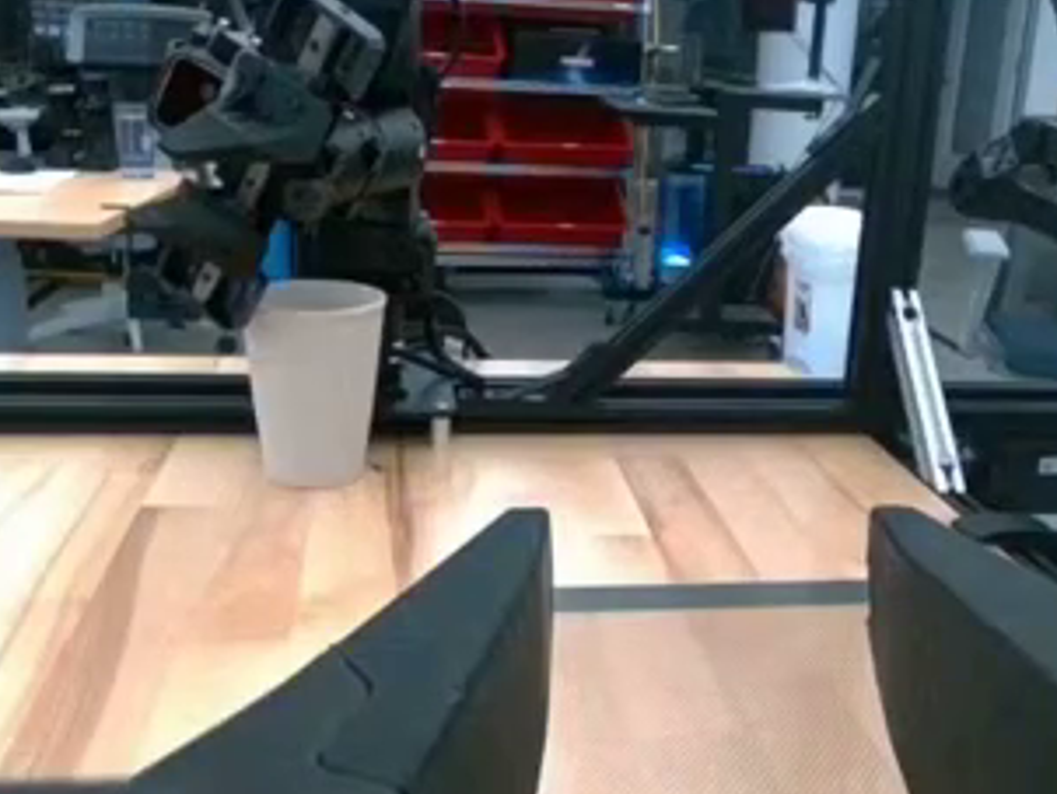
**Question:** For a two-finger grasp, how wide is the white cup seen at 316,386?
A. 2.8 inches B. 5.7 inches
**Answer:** A

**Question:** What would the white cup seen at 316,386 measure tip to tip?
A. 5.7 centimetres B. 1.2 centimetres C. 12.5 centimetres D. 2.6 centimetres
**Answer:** C

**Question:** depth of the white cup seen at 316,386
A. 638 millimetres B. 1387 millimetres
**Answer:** A

